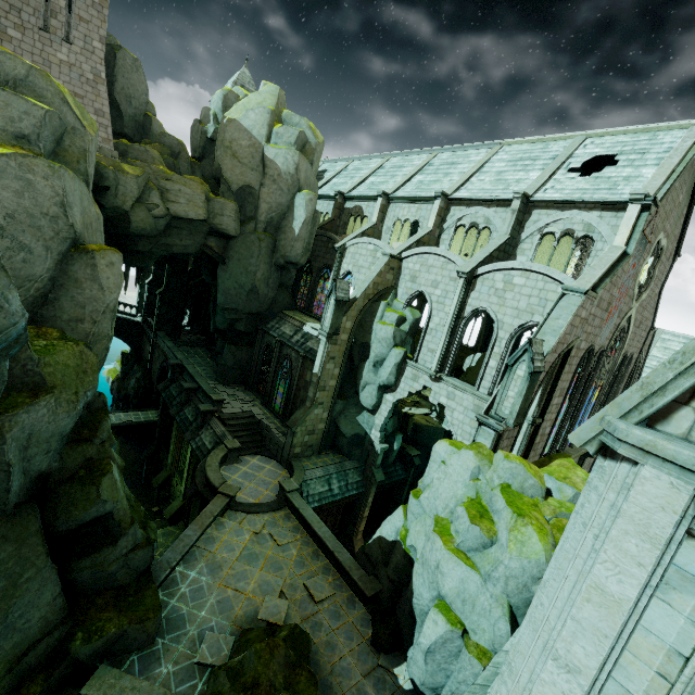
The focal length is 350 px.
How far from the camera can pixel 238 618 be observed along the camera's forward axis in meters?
13.3

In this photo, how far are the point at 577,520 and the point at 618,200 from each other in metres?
19.9

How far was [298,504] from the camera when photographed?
19406 millimetres

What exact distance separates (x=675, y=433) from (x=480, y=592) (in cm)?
1063

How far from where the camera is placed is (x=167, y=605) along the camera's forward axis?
13164 mm

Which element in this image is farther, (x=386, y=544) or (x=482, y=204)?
(x=482, y=204)

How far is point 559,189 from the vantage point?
20578 millimetres

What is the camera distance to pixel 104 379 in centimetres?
5450

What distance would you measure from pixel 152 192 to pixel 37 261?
40.2ft

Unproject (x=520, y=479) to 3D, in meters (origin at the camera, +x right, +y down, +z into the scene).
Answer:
(6.38, 4.86, 12.80)

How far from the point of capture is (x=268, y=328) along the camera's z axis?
95.7 feet

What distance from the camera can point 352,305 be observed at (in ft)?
74.0

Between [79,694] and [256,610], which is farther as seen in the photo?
[256,610]

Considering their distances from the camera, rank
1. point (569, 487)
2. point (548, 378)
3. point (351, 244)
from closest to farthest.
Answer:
point (569, 487) < point (548, 378) < point (351, 244)

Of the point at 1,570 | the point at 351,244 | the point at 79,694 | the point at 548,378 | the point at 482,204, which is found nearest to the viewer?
the point at 1,570

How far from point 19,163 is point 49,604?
43.9ft

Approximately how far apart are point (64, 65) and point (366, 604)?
104 feet

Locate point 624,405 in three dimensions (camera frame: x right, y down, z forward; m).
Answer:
(2.87, 0.60, 3.59)

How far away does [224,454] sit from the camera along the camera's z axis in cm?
2195

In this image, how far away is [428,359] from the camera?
22.0 m

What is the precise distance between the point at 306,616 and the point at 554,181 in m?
26.6

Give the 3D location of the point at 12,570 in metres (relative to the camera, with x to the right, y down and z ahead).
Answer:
(-9.14, 6.09, 9.48)

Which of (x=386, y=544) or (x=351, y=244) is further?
(x=351, y=244)
